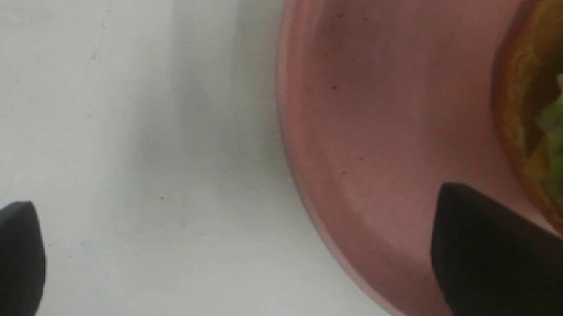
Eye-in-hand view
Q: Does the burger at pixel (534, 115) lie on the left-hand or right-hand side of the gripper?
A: The burger at pixel (534, 115)? right.
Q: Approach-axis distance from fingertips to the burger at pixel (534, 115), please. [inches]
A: Around 3.3 in forward.
